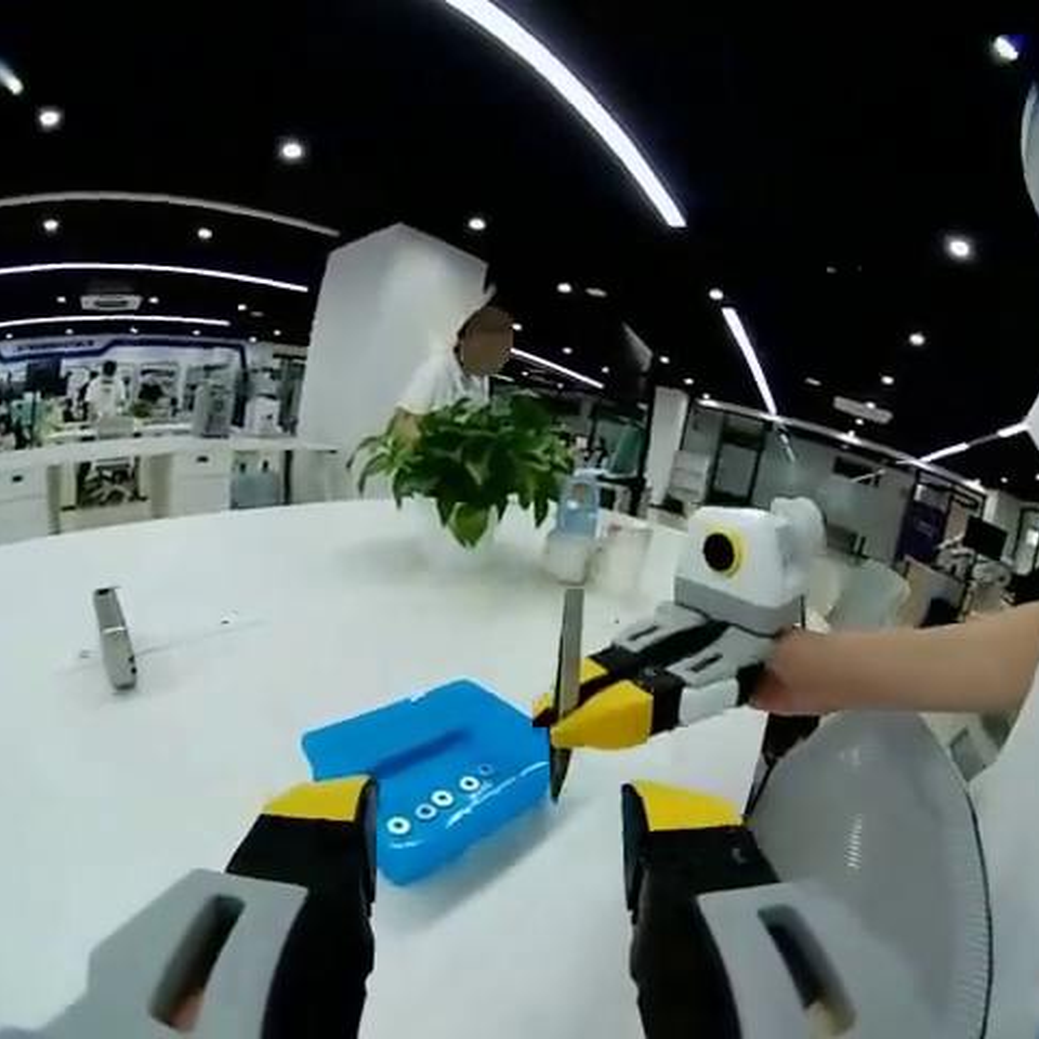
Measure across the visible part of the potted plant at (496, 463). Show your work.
Real span ≈ 32.3 cm
Endpoints: (395, 496), (564, 442)
Apparent span = √((564 − 395)² + (496 − 442)²) = 177 px
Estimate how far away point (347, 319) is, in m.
2.980
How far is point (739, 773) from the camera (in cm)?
37.5
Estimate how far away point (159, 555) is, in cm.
63.7
